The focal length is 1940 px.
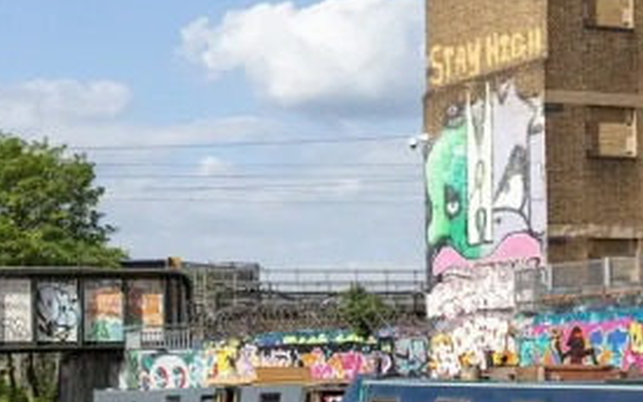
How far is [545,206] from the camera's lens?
41285 millimetres

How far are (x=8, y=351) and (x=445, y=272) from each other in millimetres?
16323

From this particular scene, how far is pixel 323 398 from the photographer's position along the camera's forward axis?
133 ft

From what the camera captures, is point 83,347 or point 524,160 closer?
point 524,160

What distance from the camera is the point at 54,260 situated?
6445cm

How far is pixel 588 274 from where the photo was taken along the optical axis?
1543 inches

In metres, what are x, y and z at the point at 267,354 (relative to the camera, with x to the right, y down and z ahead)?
(-1.30, 3.72, 47.27)

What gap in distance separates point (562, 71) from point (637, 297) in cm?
610

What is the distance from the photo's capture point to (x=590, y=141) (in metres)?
41.6

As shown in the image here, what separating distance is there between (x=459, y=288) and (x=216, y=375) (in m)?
7.75

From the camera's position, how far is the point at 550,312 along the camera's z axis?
40.5m

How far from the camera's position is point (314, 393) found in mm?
40693

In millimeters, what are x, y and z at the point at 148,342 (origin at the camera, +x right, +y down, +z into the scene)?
(-4939, 4053, 56073)

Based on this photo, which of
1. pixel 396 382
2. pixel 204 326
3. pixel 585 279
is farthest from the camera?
pixel 204 326

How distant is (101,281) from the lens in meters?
57.3

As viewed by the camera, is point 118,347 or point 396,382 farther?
point 118,347

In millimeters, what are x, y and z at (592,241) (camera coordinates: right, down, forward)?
(5877, 889, 41767)

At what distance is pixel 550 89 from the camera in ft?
135

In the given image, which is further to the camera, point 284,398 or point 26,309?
point 26,309

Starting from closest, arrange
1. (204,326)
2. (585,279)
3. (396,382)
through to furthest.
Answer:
1. (396,382)
2. (585,279)
3. (204,326)

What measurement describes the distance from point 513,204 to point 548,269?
8.04 feet

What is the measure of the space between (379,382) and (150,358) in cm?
2051

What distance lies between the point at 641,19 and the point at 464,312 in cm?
785
